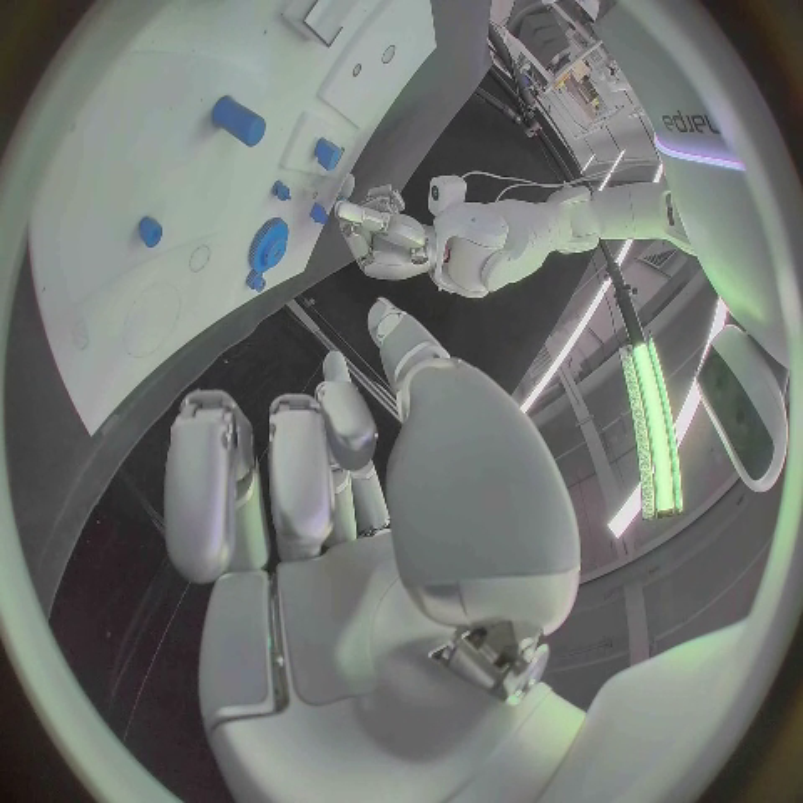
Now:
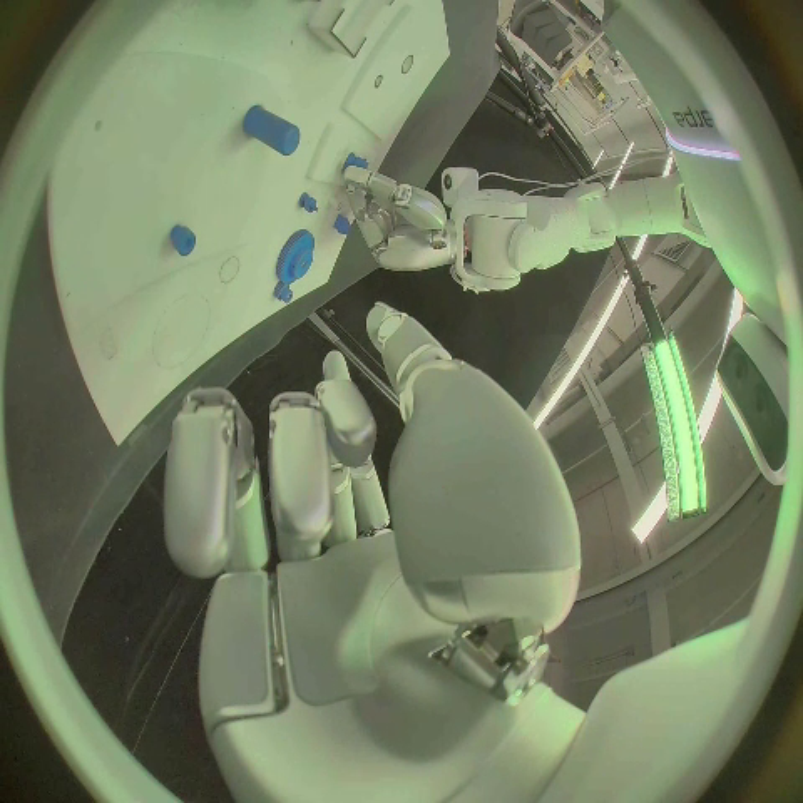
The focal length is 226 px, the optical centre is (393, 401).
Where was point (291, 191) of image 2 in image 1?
[264, 179]
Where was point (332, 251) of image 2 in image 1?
[307, 241]
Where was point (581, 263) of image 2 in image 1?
[563, 264]
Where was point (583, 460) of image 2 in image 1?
[560, 456]
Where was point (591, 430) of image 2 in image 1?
[569, 427]
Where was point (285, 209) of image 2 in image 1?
[257, 198]
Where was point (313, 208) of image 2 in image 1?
[287, 196]
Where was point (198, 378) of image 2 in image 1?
[170, 367]
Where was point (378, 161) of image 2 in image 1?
[357, 152]
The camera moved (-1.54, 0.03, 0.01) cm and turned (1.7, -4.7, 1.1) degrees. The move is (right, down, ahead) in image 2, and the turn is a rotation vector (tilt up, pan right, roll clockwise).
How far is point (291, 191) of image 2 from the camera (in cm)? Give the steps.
Same point in image 1: (264, 179)
Lens distortion: too large to triangulate
Estimated depth: about 17.6 cm
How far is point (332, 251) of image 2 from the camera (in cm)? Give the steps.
Same point in image 1: (307, 241)
Lens distortion: too large to triangulate
Estimated depth: about 35.6 cm
